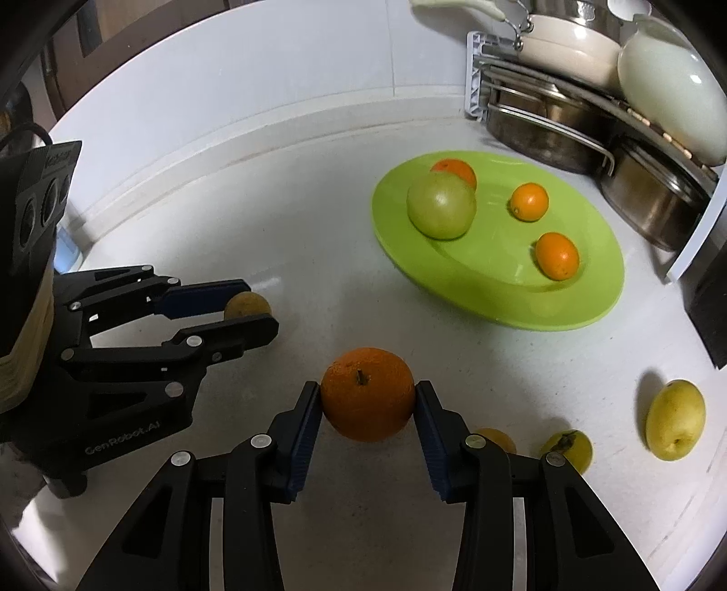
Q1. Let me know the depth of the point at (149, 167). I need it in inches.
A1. 11.6 in

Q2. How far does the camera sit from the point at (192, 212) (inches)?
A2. 11.0 in

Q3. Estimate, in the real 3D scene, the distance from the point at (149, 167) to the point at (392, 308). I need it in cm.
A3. 43.8 cm

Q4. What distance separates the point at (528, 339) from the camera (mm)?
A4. 152 mm

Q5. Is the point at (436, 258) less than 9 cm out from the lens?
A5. Nope

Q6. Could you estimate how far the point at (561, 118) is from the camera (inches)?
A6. 8.4 in

